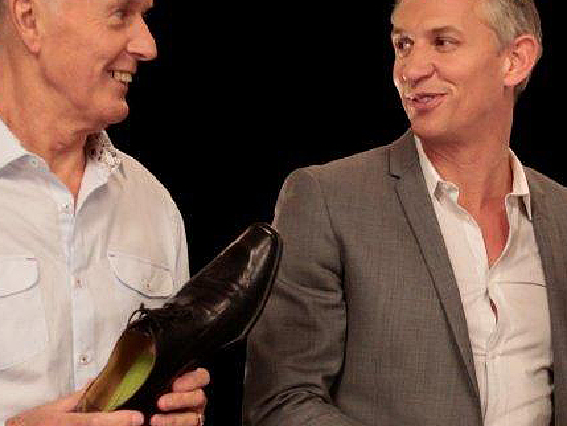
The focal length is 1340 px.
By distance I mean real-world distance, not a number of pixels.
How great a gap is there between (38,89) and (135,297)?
16.4 inches

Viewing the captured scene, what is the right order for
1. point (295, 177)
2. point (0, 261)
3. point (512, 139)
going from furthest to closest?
1. point (512, 139)
2. point (295, 177)
3. point (0, 261)

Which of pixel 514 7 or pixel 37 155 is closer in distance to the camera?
pixel 37 155

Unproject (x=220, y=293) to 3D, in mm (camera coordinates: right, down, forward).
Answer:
(-109, 137, 2301)

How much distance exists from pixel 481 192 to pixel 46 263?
0.98 m

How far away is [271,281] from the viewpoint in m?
2.37

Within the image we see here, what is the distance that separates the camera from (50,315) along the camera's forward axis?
2.33 m

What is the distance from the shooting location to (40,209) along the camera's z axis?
2387mm

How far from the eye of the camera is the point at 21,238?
235cm

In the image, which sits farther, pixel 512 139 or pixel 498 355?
pixel 512 139

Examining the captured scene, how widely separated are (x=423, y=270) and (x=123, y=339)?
696 mm

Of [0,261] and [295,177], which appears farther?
[295,177]

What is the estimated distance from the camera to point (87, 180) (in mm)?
2477

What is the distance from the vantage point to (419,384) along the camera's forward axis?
2613 millimetres

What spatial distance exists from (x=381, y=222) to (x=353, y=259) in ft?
0.33

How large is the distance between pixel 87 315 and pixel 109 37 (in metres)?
0.50

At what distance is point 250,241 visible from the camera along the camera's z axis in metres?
2.36

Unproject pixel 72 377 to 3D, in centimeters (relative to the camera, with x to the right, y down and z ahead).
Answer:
(-37, 29, 237)

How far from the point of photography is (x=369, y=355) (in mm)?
2633

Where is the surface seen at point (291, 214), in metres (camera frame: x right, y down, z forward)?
(0.02, 0.00, 2.69)

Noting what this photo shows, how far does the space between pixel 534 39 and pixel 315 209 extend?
66cm

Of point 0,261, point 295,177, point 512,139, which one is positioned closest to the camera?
point 0,261

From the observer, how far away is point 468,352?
102 inches
